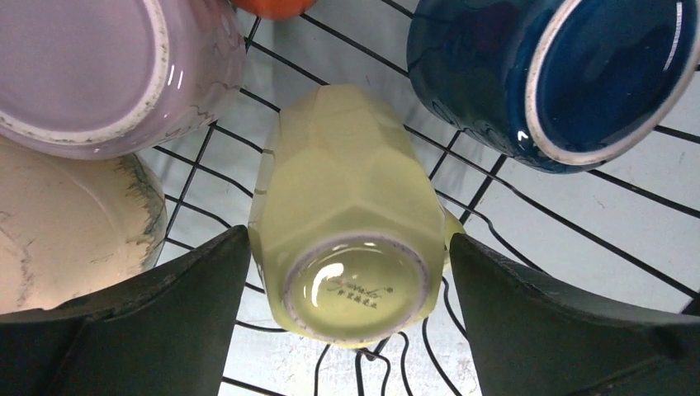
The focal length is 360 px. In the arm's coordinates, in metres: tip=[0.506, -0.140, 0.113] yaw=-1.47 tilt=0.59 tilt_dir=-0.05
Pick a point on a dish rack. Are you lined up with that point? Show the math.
Dish rack: at (611, 242)
Spot straight below the gripper: (348, 241)
Gap right in the image ≈ 0.221 m
Gap up in the image ≈ -0.057 m
Image right, in the arm's axes = (cos(yaw), sin(yaw)) = (cos(-1.47), sin(-1.47)) = (0.101, -0.995)
Image up, in the arm's axes = (-sin(yaw), cos(yaw)) = (0.995, 0.101)
Move = gap right × image right + gap up × image up = 0.221 × (0.101, -0.995) + (-0.057) × (0.995, 0.101) = (-0.034, -0.226) m
Goal = tip + move = (0.506, -0.140) + (-0.034, -0.226) = (0.472, -0.366) m
Distance to move = √((-0.034)² + (-0.226)²) = 0.229 m
Lined up (within 0.02 m)? 0.229 ≥ 0.02, so no
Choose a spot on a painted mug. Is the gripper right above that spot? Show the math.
Painted mug: at (555, 76)
Spot straight below the gripper: (348, 241)
Gap right in the image ≈ 0.069 m
Gap up in the image ≈ 0.065 m
Image right, in the arm's axes = (cos(yaw), sin(yaw)) = (cos(-1.47), sin(-1.47)) = (0.101, -0.995)
Image up, in the arm's axes = (-sin(yaw), cos(yaw)) = (0.995, 0.101)
Move = gap right × image right + gap up × image up = 0.069 × (0.101, -0.995) + 0.065 × (0.995, 0.101) = (0.072, -0.062) m
Goal = tip + move = (0.506, -0.140) + (0.072, -0.062) = (0.578, -0.202) m
Distance to move = √(0.072² + (-0.062)²) = 0.095 m
Lined up (within 0.02 m)? 0.095 ≥ 0.02, so no
